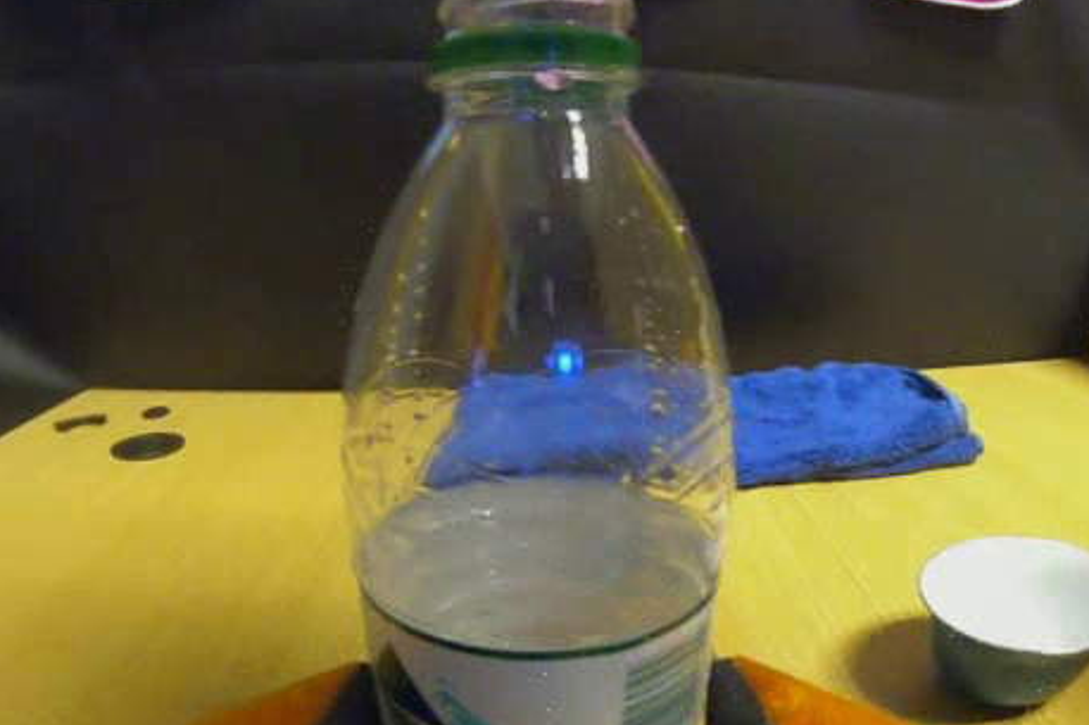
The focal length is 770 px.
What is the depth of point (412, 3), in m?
0.434
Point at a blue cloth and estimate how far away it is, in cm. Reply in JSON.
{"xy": [828, 421], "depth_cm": 41.5}
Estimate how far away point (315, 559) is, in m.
0.308
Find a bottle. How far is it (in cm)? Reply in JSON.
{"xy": [543, 469], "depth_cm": 9.4}
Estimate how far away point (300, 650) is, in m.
0.243
